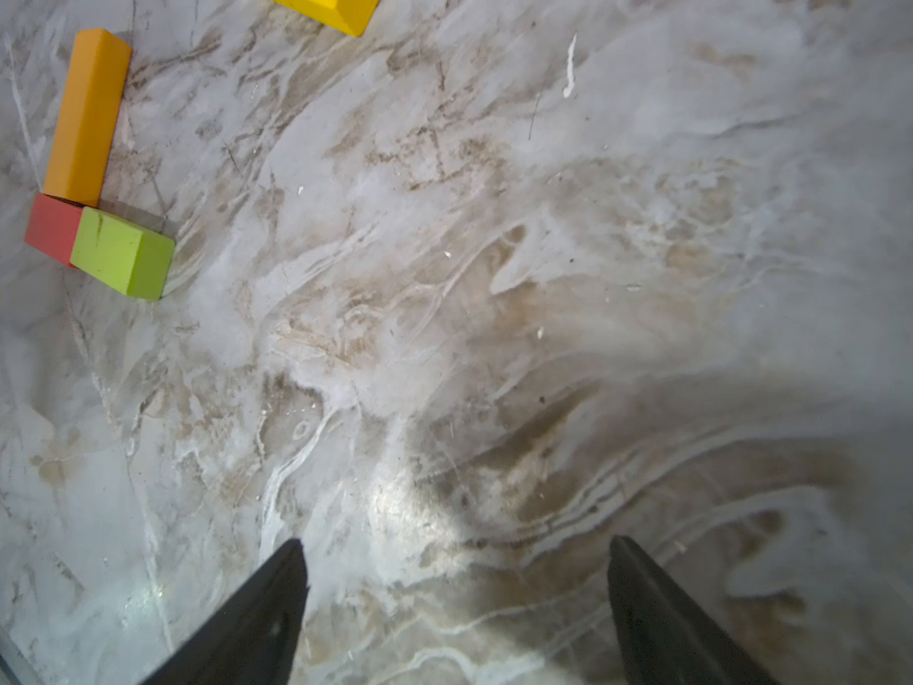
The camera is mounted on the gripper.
| in-hand camera vertical offset from the gripper's centerline to the yellow block located at x=92, y=89 | Up 0.109 m. |
| in-hand camera vertical offset from the gripper's centerline to the red block located at x=54, y=217 | Up 0.049 m. |
| gripper lateral delta to the red block located at x=54, y=217 | Left 0.230 m. |
| TCP approach distance the red block located at x=54, y=217 | 0.157 m. |
